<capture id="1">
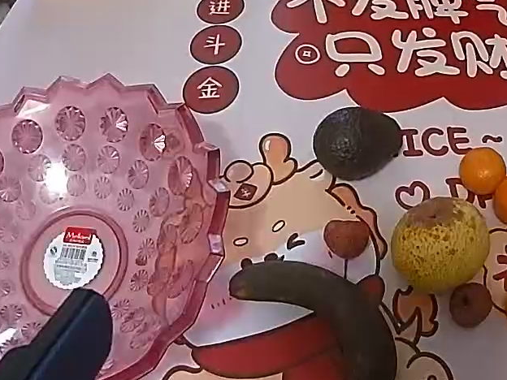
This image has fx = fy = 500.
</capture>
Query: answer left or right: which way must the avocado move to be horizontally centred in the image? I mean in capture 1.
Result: left
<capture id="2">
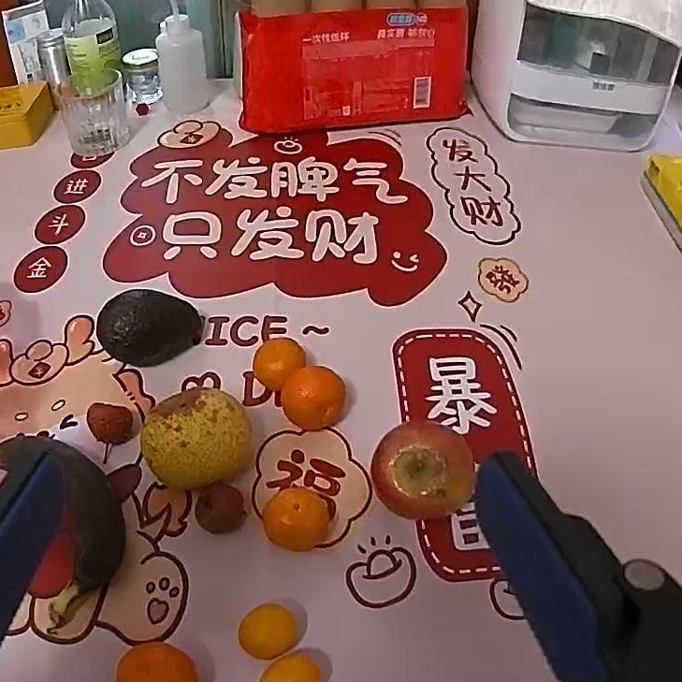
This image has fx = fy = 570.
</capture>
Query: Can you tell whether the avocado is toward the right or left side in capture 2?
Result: left
